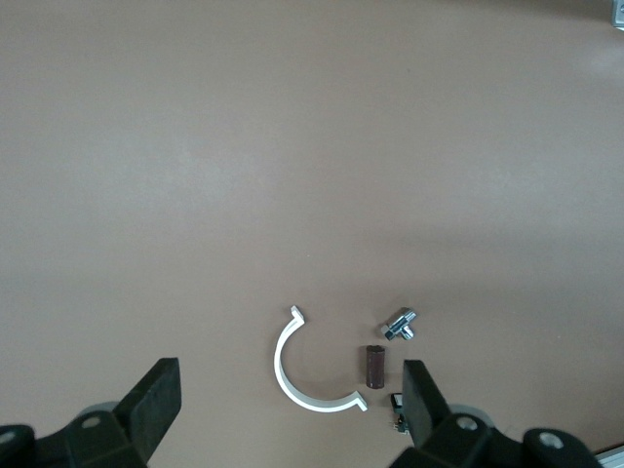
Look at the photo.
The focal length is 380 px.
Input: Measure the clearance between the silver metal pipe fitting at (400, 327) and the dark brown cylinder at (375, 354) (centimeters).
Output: 1.5 cm
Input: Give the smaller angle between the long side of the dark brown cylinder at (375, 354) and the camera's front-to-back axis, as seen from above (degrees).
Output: 2 degrees
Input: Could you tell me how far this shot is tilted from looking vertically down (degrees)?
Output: 5 degrees
